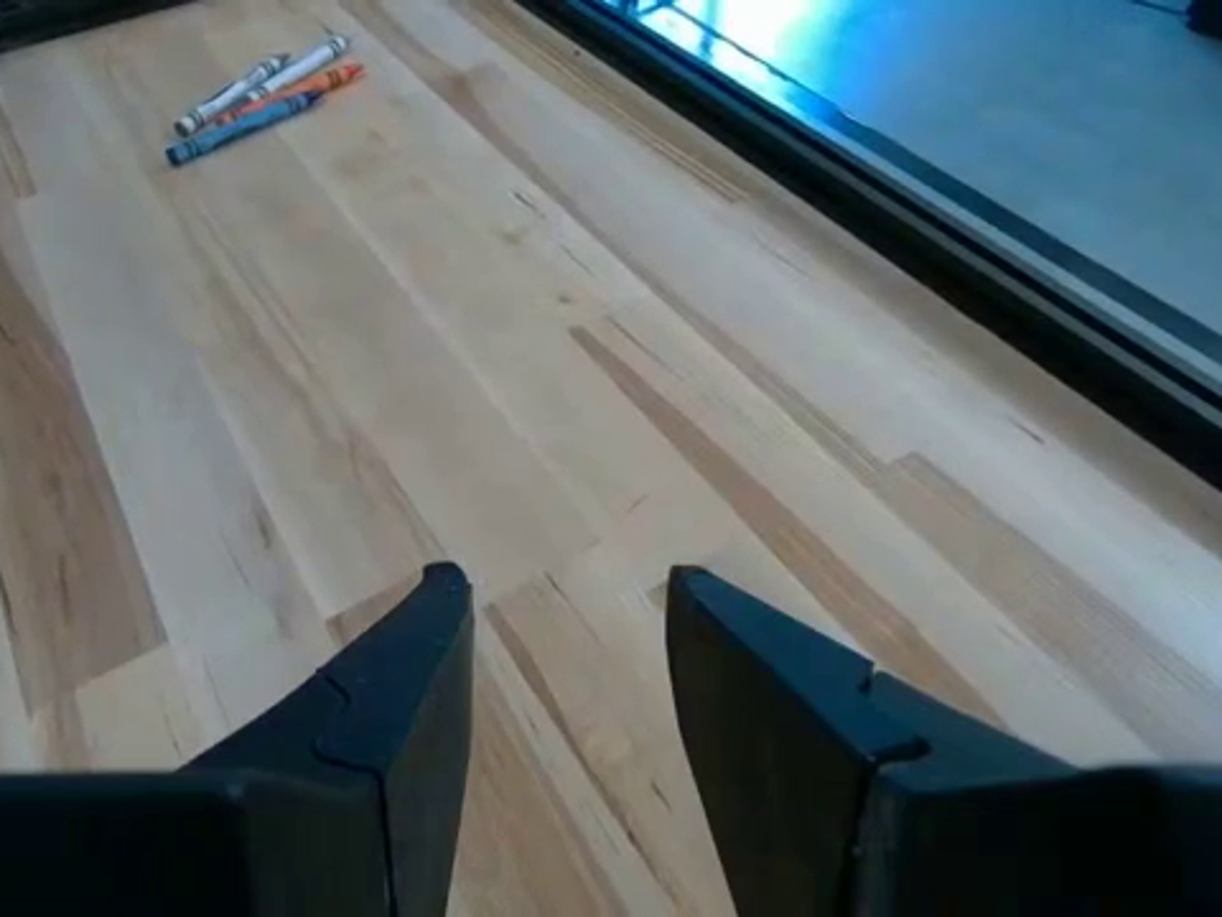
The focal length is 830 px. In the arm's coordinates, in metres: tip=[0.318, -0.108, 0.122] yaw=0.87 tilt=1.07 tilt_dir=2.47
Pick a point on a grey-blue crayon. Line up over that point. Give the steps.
Grey-blue crayon: at (192, 149)
Going straight down, the gripper lands at: (576, 871)
Gap right in the picture: about -0.177 m
Gap up in the picture: about 0.337 m
Picture right, in the arm's axes = (cos(yaw), sin(yaw)) = (cos(0.87), sin(0.87)) = (0.645, 0.764)
Picture up, in the arm's axes = (-sin(yaw), cos(yaw)) = (-0.764, 0.645)
Move = gap right * picture right + gap up * picture up = -0.177 * (0.645, 0.764) + 0.337 * (-0.764, 0.645) = (-0.372, 0.082) m
Goal = tip + move = (0.318, -0.108) + (-0.372, 0.082) = (-0.054, -0.026) m
Distance to move = sqrt((-0.372)^2 + 0.082^2) = 0.381 m
Already lined up (within 0.02 m)? 0.381 >= 0.02, so no
